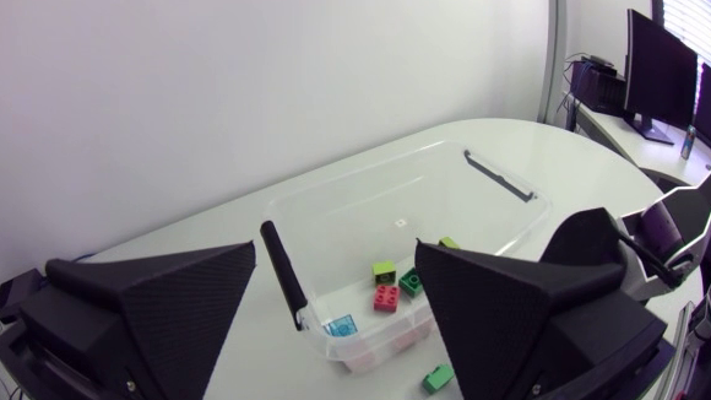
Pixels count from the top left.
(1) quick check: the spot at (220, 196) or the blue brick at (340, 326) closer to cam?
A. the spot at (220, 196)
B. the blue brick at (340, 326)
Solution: B
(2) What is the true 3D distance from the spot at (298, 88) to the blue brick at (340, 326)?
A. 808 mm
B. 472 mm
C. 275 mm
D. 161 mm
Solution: B
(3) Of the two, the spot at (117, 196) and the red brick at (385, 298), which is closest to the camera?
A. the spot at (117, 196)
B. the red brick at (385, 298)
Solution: B
